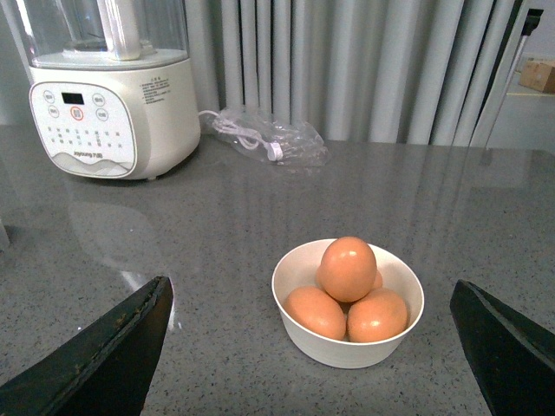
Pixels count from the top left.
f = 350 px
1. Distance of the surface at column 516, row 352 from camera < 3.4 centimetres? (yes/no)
No
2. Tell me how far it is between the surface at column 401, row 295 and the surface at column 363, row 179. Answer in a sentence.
It's about 28.7 centimetres.
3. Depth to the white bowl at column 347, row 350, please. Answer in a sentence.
The white bowl at column 347, row 350 sits about 23.6 centimetres away.
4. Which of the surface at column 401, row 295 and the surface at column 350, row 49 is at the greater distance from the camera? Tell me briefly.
Probably the surface at column 350, row 49.
